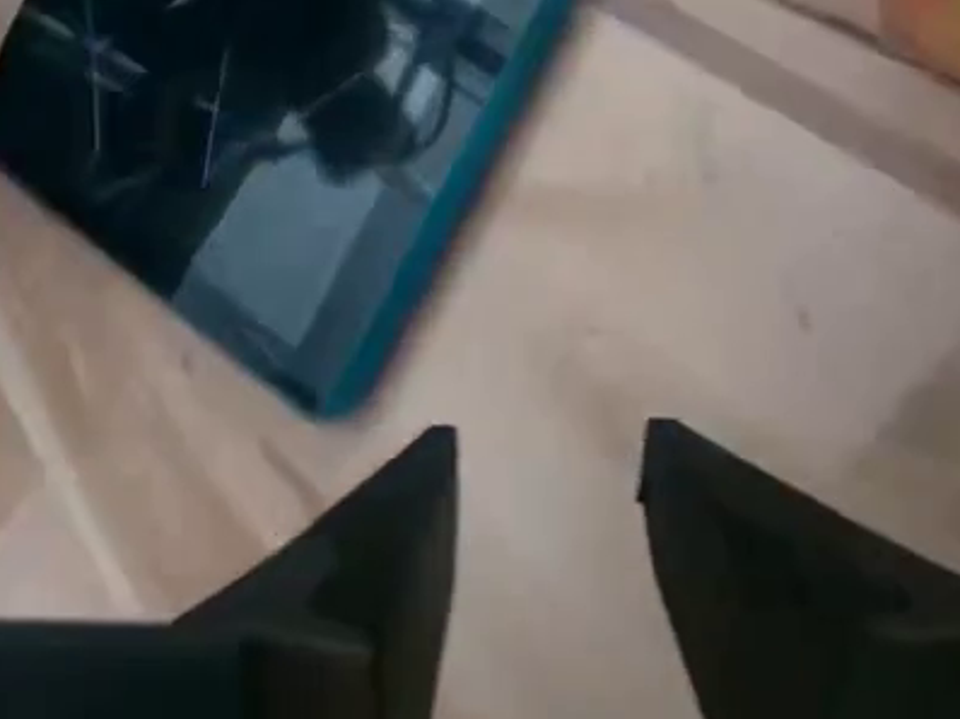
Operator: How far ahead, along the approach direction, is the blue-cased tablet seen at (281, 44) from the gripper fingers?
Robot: 10.8 centimeters
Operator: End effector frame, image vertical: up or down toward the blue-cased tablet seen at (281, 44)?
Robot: Up
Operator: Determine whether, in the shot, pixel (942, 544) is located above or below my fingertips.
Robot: Below
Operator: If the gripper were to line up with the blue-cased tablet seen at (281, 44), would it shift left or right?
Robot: Left
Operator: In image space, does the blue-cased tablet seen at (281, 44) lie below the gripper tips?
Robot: No
